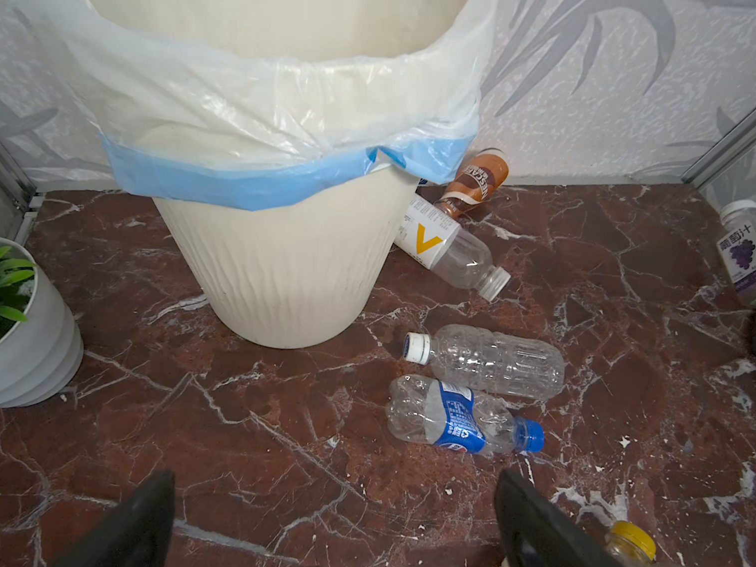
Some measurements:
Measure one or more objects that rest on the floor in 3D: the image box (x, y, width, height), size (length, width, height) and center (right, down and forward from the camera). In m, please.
1. clear plastic bottle: [386, 375, 158, 83], [0.163, 0.057, 0.052], [0.086, 0.135, 0.355] m
2. clear plastic bottle: [404, 324, 161, 75], [0.164, 0.052, 0.060], [0.107, 0.088, 0.388] m

